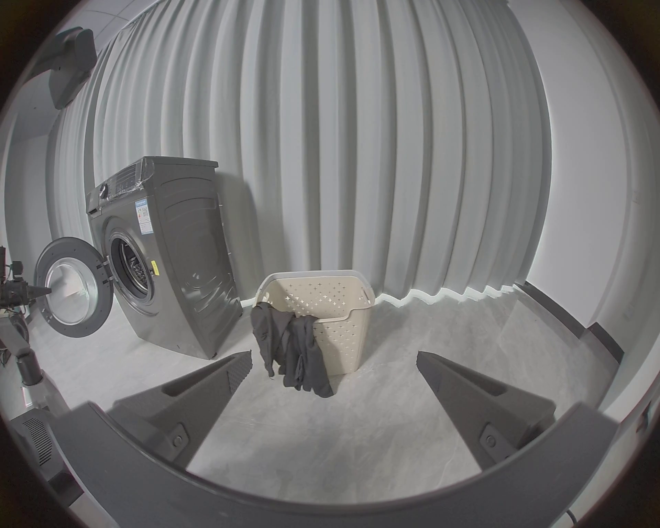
Question: Work out which of the spot at column 444, row 188 and the spot at column 327, row 426 is closer to the camera.
Answer: spot at column 327, row 426

Question: Work out which of the spot at column 373, row 370 and the spot at column 356, row 152 is closer to the camera.
Answer: spot at column 373, row 370

Question: Work out which of the spot at column 295, row 385 and the spot at column 206, row 250 is closer to the camera.
Answer: spot at column 295, row 385

